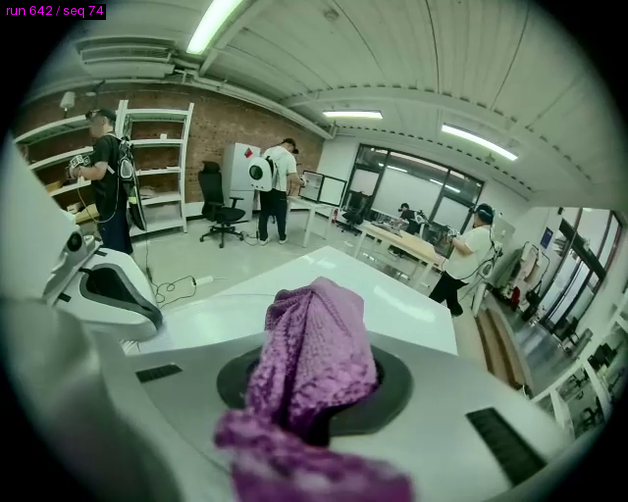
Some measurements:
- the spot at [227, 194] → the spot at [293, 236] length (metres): 1.53
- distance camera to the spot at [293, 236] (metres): 2.90
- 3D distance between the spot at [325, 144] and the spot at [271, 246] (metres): 4.08
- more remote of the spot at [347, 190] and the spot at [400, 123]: spot at [347, 190]
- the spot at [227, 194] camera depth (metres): 2.43
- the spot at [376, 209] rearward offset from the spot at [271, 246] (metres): 1.82
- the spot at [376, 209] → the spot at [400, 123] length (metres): 2.37
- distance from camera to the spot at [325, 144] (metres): 4.26
